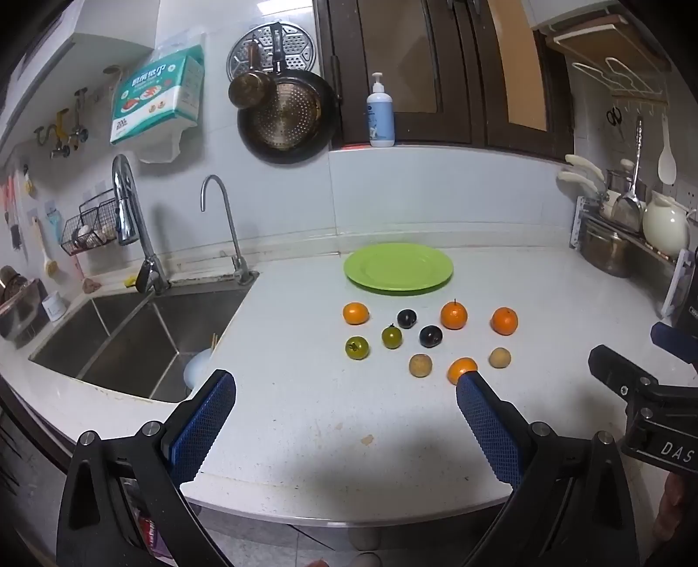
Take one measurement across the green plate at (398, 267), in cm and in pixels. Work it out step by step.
Actual size ≈ 21.8 cm
Edges: (343, 269), (453, 269)
Size in the image = 453 − 343 = 110 px
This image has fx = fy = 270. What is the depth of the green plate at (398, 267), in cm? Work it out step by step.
Distance = focal length × actual size ÷ size in the image = 270 × 21.8 ÷ 110 = 53.5 cm
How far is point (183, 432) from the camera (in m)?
0.06
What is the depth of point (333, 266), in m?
0.59
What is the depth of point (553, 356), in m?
0.28
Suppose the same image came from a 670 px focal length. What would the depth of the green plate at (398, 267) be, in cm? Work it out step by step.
Distance = focal length × actual size ÷ size in the image = 670 × 21.8 ÷ 110 = 132.8 cm
